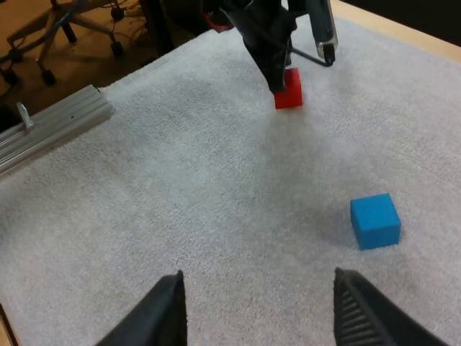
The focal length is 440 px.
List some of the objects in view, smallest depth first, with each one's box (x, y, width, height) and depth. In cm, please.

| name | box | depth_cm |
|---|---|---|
| blue cube | [350, 193, 51, 57] | 44.3 |
| office chair | [7, 0, 116, 86] | 236.3 |

